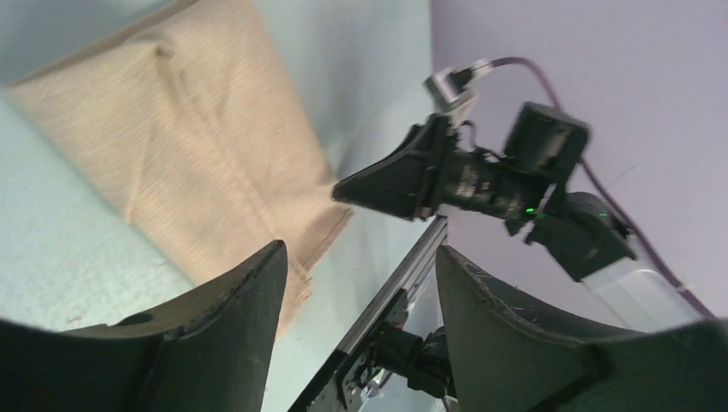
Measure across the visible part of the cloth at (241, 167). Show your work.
Physical size ≈ 25.5 cm
Edge pixels: (116, 33), (322, 254)
Apparent size = √((322 - 116)² + (254 - 33)²) = 302 px
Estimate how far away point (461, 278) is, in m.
0.11
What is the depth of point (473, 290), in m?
0.10
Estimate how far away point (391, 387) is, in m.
0.66
